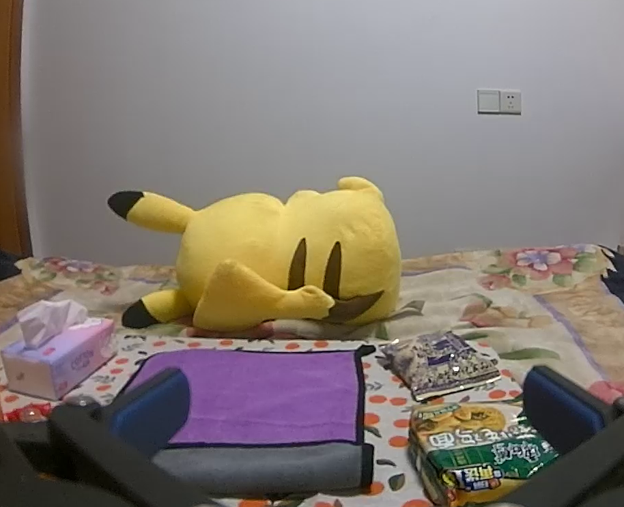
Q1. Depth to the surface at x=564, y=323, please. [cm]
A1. 76.6 cm

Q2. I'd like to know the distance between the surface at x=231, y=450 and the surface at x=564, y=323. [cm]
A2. 59.6 cm

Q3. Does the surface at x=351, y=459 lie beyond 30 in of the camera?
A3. no

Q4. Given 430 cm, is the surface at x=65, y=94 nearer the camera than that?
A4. yes

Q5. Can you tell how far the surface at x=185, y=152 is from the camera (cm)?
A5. 190.4 cm

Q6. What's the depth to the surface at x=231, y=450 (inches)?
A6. 17.6 in

